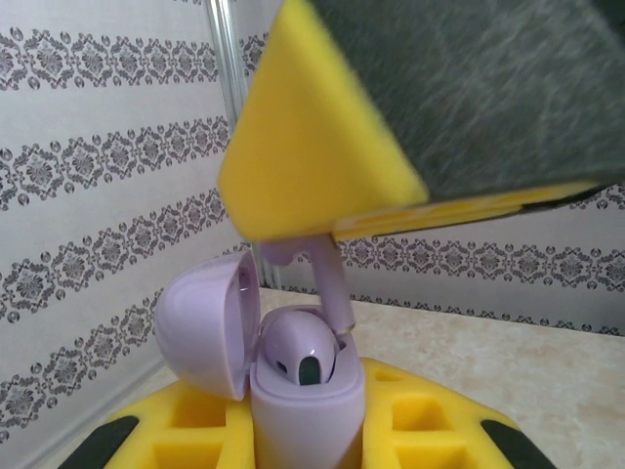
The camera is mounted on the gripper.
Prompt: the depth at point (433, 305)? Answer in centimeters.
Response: 74.6 cm

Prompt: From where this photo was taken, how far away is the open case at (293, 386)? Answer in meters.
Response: 0.061 m

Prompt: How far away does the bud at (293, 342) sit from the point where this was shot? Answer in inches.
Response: 2.5 in

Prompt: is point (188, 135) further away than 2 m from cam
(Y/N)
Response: N

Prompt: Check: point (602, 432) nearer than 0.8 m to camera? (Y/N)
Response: Y

